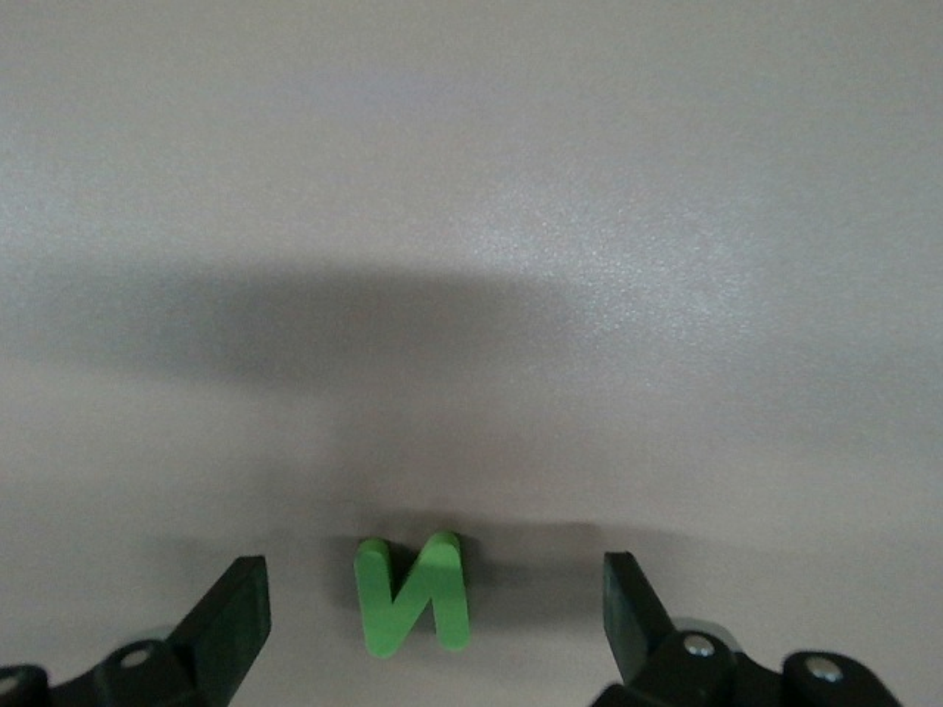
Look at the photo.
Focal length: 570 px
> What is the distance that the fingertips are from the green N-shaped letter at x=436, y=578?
Around 0.7 cm, I'd say.
